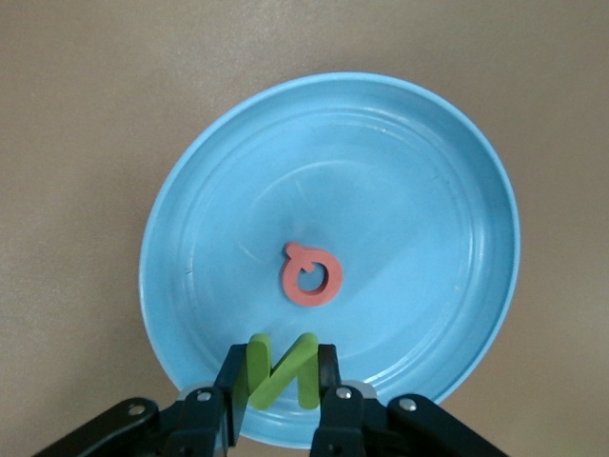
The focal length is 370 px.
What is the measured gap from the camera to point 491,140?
0.212 m

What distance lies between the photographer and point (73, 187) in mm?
174

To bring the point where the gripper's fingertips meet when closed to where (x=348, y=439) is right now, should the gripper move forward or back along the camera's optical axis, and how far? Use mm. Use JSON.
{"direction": "back", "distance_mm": 75}

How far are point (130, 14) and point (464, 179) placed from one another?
0.183 m

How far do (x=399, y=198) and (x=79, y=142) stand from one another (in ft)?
0.533

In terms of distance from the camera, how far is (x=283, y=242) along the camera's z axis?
0.197 metres

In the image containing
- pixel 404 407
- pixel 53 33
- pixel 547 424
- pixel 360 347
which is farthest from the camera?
pixel 547 424

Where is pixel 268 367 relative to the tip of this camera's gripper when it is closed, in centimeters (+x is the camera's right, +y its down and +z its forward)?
(-0.5, -0.2, -1.0)

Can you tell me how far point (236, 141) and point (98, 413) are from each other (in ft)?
0.553

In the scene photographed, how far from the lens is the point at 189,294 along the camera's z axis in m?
0.190

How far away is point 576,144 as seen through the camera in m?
0.224

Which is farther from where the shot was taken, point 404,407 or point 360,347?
point 360,347

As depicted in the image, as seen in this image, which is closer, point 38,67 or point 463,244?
point 38,67

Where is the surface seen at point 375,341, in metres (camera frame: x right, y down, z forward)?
(0.041, 0.067, 0.222)

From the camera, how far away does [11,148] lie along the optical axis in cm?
16.6

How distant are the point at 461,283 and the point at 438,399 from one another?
0.069 metres

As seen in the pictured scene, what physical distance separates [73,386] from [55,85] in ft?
0.502

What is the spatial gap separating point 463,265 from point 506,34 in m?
0.130

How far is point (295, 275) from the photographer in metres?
0.195

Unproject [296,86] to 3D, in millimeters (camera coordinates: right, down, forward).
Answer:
(-4, -61, 156)

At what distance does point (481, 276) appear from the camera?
0.705ft

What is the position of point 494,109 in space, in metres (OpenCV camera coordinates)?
(0.107, -0.068, 0.208)

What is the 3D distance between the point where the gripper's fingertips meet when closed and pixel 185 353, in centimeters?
5.4

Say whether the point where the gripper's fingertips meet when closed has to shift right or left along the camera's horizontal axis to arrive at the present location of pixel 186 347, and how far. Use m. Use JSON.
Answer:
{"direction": "left", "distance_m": 0.050}

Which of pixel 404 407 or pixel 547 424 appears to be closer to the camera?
pixel 404 407

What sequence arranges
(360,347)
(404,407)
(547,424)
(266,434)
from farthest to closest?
(547,424), (360,347), (266,434), (404,407)

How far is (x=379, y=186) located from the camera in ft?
0.656
